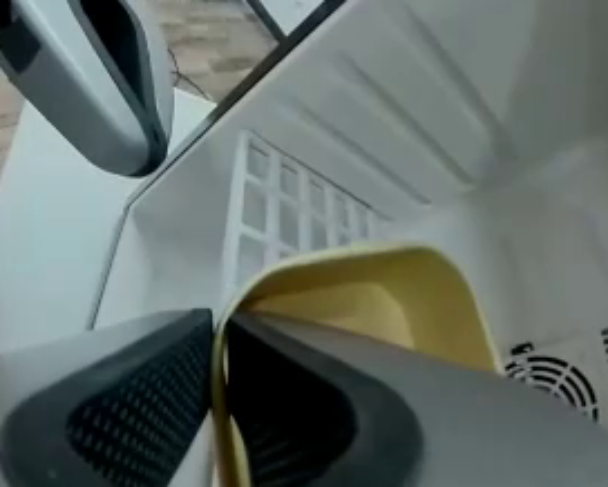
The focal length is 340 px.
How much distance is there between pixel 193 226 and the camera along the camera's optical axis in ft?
1.050

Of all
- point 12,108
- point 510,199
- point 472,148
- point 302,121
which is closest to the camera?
point 302,121

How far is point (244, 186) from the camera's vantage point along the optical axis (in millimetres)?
192

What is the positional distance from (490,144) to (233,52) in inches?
80.58

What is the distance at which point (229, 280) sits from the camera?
16.9 centimetres

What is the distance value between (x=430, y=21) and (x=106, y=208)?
36.1 cm

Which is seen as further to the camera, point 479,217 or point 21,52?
point 479,217

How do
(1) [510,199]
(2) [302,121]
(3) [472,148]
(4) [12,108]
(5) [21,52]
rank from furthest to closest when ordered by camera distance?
(4) [12,108], (1) [510,199], (3) [472,148], (2) [302,121], (5) [21,52]

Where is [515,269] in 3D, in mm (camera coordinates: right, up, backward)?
(164, -26, -259)

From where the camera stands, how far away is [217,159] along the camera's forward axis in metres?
0.234

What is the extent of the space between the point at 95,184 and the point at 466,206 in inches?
15.14

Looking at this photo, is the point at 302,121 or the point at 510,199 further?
the point at 510,199

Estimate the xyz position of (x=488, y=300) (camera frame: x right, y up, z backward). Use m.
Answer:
(0.145, -0.049, -0.268)

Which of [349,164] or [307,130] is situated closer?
[307,130]

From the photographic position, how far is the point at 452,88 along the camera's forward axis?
183mm

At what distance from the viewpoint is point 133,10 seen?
4.87 inches

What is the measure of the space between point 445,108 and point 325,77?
0.268 ft

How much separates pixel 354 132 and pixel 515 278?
16.9 centimetres

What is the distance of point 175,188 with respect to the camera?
0.271 m

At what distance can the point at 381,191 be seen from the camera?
27.6 centimetres

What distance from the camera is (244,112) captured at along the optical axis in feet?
0.654

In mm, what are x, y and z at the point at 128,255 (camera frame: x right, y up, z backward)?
(-167, -18, -302)

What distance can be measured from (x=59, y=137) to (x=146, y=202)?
15.5 cm
